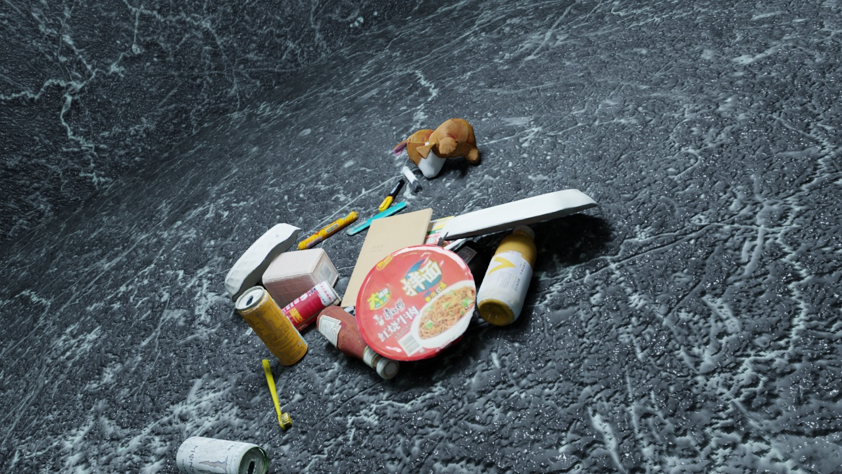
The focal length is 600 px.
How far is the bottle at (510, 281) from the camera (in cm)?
93.9
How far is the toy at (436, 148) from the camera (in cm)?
137.6
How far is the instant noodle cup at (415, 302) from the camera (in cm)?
93.4
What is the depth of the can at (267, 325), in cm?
104.4
